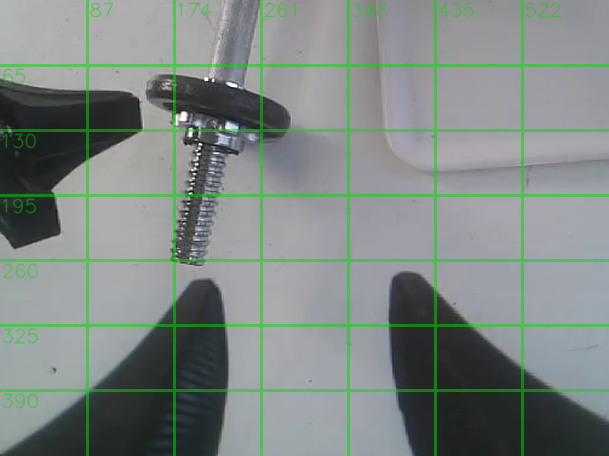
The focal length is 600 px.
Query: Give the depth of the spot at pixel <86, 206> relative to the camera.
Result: 44.0 cm.
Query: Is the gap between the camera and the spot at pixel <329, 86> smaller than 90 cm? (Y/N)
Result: Y.
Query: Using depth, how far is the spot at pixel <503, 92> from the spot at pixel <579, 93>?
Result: 4.2 cm.
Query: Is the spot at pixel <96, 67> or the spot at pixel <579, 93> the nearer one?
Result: The spot at pixel <579, 93>.
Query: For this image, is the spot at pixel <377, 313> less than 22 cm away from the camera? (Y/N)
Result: N.
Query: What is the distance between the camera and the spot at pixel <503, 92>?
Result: 36.0 cm.
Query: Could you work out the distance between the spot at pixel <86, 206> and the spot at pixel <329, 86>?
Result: 20.0 cm.
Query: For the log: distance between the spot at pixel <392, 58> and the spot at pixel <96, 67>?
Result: 22.7 cm.
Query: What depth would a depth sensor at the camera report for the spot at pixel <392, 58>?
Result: 38.0 cm.
